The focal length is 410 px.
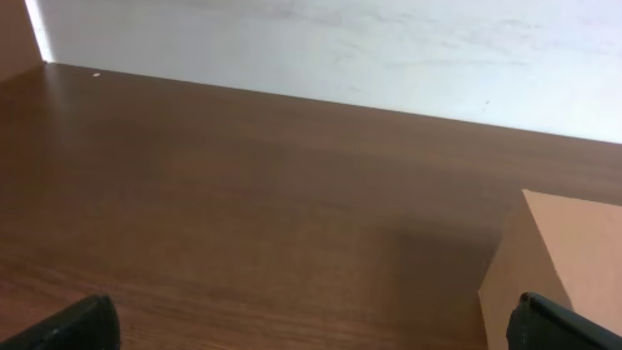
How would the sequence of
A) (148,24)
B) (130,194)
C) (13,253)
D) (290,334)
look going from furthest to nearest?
1. (148,24)
2. (130,194)
3. (13,253)
4. (290,334)

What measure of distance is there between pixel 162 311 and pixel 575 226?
0.273 metres

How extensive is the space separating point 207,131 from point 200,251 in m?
0.218

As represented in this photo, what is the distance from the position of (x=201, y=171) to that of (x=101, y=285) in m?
0.165

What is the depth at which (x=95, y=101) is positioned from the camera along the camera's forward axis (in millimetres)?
573

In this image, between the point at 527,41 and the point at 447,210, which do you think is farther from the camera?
the point at 527,41

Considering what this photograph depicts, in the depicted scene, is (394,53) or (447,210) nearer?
(447,210)

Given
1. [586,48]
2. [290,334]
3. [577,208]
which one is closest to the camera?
[577,208]

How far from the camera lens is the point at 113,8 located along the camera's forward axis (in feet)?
2.035

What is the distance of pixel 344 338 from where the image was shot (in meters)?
0.279

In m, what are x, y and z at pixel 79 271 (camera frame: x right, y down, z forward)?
(-0.178, 0.074, 0.315)

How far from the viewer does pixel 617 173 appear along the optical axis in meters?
0.497

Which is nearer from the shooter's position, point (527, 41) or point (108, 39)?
point (527, 41)

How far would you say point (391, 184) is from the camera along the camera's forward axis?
0.443 metres

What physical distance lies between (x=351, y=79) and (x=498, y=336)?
0.426 metres

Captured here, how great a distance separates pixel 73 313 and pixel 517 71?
59.7cm

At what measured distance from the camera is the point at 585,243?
220 millimetres

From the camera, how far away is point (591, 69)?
1.725 feet

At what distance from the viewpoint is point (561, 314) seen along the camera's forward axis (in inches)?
3.05

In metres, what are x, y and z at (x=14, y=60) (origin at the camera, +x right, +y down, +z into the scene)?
(-0.460, -0.177, 0.633)

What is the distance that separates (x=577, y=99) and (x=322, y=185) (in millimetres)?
395

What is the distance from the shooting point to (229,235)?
358mm

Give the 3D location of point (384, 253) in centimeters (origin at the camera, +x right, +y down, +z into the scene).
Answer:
(6.3, 6.8, 35.1)
